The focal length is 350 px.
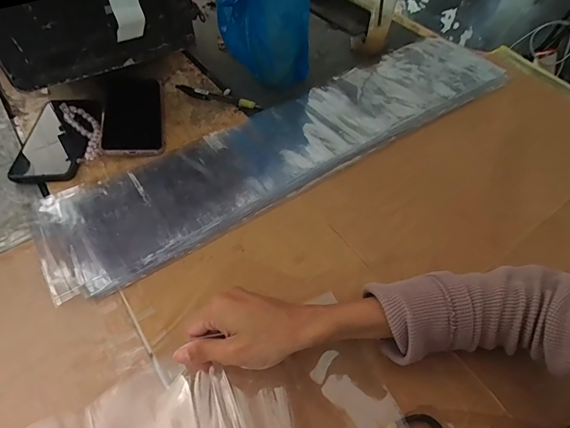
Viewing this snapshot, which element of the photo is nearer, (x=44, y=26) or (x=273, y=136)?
(x=44, y=26)

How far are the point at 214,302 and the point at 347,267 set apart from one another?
157mm

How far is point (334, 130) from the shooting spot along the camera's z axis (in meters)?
0.504

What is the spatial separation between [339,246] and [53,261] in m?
0.303

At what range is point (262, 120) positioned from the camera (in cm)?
52.2

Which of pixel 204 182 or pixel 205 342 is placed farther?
pixel 204 182

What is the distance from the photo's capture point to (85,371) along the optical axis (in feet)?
1.009

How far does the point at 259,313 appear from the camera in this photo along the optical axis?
0.886 ft

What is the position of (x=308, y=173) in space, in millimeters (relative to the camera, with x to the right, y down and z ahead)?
(31, -52, 450)

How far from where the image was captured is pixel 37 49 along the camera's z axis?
35.4 centimetres

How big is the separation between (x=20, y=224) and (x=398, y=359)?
0.434 metres

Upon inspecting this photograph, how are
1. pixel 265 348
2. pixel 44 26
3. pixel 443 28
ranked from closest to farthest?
pixel 265 348, pixel 44 26, pixel 443 28

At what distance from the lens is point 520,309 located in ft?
0.925

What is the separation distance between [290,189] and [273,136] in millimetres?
105

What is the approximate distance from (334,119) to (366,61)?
16.6 cm

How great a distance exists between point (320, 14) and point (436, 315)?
21.12 inches

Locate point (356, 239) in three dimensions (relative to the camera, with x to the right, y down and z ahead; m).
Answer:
(0.084, 0.030, 0.399)

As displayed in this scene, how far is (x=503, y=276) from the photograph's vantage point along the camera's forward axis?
304mm

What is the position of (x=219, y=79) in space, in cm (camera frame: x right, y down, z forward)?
(-10.8, -22.1, 58.0)

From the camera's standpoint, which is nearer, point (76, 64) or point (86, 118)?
point (76, 64)

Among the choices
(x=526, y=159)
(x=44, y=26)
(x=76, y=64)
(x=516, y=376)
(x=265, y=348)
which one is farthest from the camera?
(x=526, y=159)

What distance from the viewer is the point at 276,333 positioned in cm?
26.8

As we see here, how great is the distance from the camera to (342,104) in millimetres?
551
